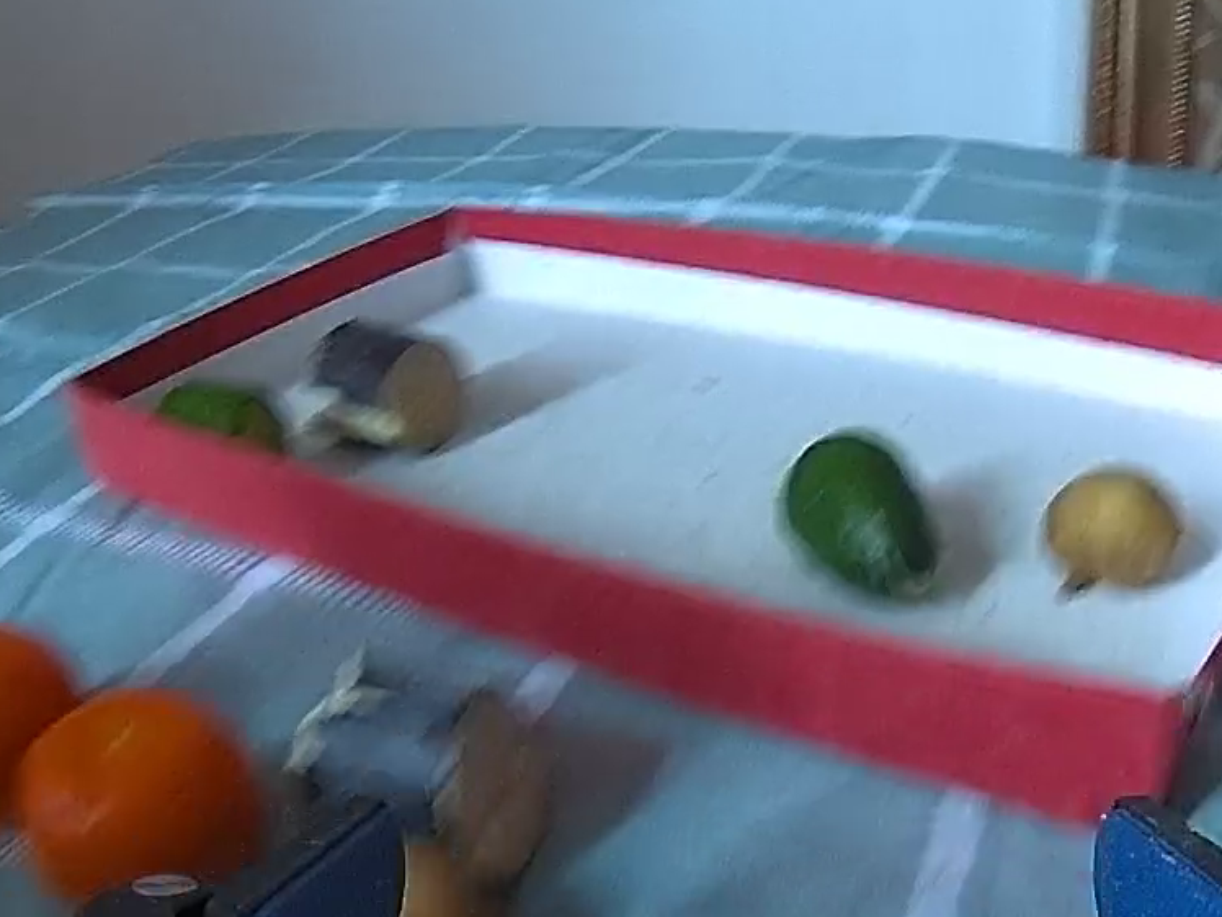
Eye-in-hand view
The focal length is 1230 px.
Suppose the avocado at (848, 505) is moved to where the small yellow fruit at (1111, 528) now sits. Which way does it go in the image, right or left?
right
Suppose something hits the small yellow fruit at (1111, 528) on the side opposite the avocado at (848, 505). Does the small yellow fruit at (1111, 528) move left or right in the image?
left
